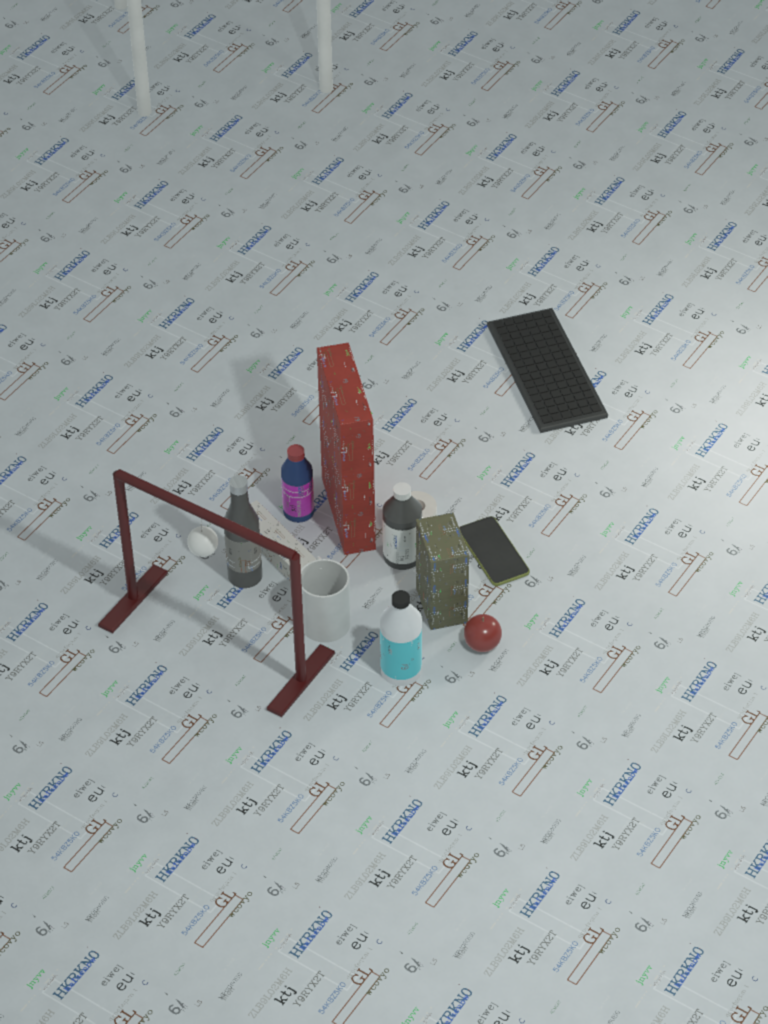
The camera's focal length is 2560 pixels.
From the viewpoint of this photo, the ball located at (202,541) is 4.09 m away.
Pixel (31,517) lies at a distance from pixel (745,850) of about 1.38 m.
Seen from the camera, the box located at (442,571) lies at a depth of 4.19 m.
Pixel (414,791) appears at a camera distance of 4.06 m.
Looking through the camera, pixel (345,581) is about 4.26 m away.
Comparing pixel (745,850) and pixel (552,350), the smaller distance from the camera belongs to pixel (745,850).
